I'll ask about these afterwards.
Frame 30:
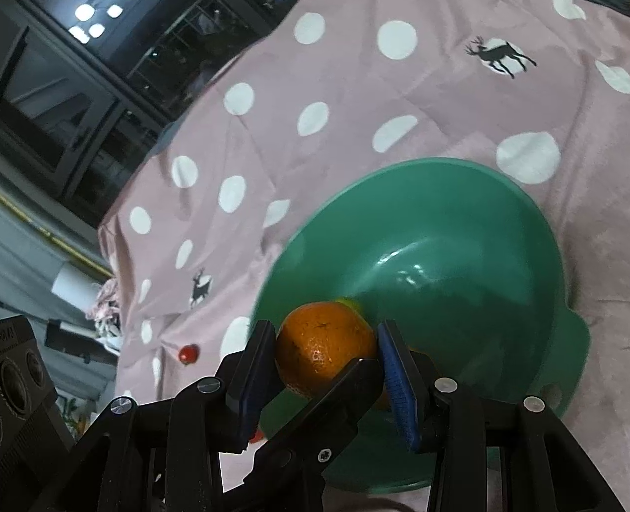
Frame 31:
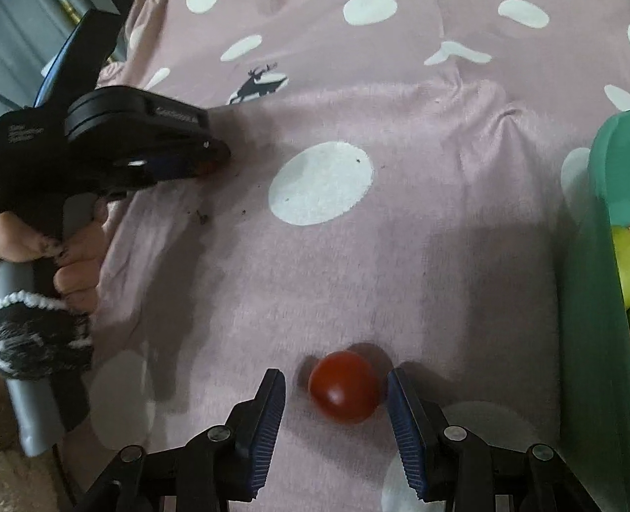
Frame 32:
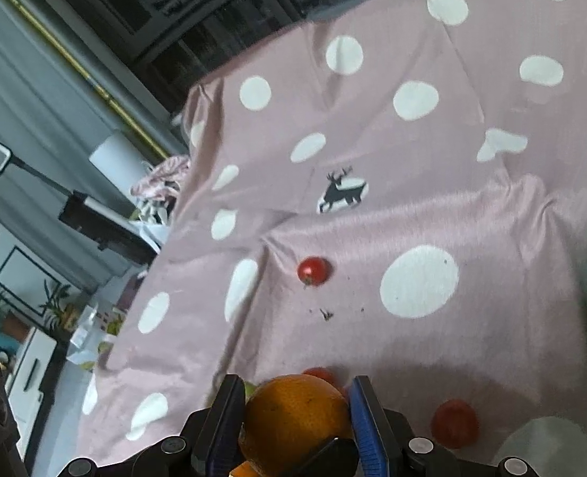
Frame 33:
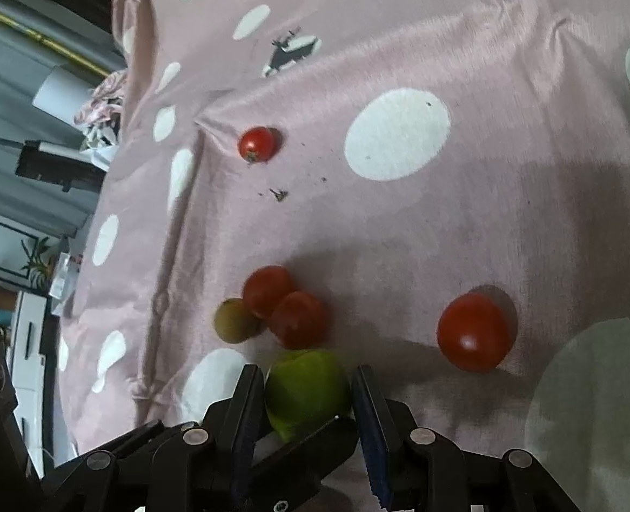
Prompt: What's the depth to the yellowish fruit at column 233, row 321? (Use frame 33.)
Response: approximately 175 mm

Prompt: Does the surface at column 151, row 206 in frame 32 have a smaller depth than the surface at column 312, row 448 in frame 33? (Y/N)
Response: N

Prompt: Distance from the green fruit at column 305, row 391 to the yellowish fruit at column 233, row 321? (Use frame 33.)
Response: approximately 82 mm

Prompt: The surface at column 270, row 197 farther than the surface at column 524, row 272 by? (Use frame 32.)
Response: approximately 293 mm

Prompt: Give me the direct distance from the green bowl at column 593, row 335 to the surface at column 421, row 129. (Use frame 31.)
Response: approximately 161 mm

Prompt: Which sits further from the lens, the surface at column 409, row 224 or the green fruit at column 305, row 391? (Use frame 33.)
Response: the surface at column 409, row 224

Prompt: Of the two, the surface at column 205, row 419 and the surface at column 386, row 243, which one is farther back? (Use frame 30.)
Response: the surface at column 386, row 243

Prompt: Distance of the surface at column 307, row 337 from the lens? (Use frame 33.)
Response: approximately 150 mm

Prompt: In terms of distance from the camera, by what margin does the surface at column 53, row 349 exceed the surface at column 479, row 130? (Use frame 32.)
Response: approximately 1235 mm

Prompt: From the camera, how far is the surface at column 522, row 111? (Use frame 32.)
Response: approximately 306 mm

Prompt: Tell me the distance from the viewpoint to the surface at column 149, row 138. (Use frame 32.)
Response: approximately 1159 mm

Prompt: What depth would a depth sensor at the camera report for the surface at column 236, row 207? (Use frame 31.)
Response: approximately 203 mm

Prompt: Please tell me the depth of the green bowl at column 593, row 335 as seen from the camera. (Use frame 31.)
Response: approximately 53 mm

